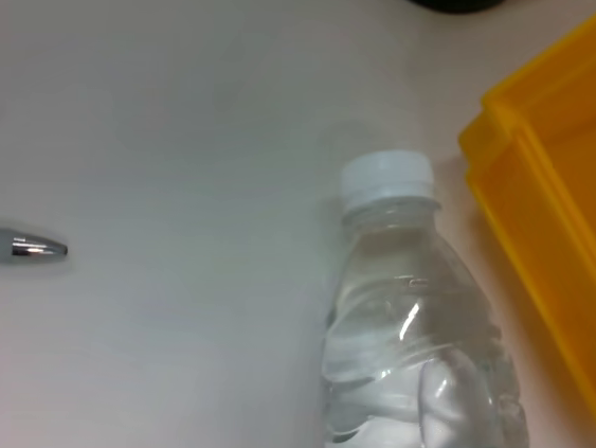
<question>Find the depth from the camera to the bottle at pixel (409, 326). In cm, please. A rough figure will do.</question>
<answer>19 cm</answer>
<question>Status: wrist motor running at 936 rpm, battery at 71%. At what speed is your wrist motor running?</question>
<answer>936 rpm</answer>
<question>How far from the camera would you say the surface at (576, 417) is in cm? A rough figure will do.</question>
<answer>24 cm</answer>
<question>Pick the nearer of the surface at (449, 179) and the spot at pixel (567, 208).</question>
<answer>the spot at pixel (567, 208)</answer>
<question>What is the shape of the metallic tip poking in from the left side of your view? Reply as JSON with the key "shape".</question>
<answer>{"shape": "tapered cone"}</answer>
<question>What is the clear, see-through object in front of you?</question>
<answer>A plastic bottle</answer>
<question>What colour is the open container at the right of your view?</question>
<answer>Yellow-orange</answer>
